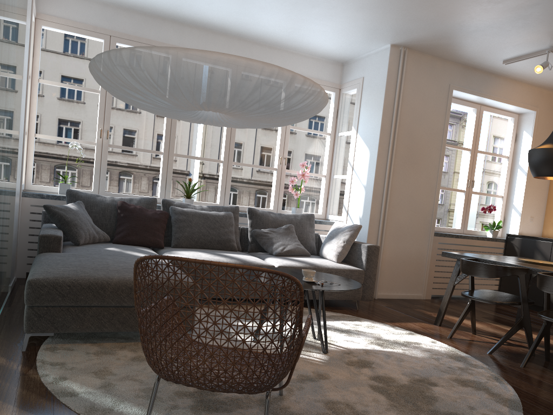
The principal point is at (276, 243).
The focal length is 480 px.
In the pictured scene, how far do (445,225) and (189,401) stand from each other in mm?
59277

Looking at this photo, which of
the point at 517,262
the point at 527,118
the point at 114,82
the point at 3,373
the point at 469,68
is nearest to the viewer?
the point at 3,373

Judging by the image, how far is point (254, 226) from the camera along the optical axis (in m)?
5.06

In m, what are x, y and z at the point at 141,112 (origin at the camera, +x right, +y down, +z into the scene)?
(-15.99, -15.57, 56.67)

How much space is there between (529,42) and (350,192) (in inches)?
91.6

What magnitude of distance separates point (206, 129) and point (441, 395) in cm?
5485

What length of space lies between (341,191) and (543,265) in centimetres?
4730

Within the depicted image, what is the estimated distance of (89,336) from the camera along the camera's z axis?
2.97 m

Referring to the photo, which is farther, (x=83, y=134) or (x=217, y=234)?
(x=83, y=134)

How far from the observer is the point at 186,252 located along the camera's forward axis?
426cm

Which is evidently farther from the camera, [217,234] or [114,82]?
[217,234]

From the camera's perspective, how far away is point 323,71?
5913 millimetres

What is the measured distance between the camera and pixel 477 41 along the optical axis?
483cm

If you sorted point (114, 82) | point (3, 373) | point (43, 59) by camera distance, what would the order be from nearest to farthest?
point (3, 373) < point (114, 82) < point (43, 59)

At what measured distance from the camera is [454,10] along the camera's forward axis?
417 cm

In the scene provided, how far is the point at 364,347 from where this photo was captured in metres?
3.37

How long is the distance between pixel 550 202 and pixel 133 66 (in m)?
5.96

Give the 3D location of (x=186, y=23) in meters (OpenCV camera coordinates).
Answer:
(-0.98, -2.38, 5.16)

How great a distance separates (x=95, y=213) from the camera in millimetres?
4353

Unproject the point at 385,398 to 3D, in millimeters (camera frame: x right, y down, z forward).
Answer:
(563, 802, 2473)

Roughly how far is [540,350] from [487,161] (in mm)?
49091

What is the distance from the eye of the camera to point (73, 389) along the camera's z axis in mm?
2165
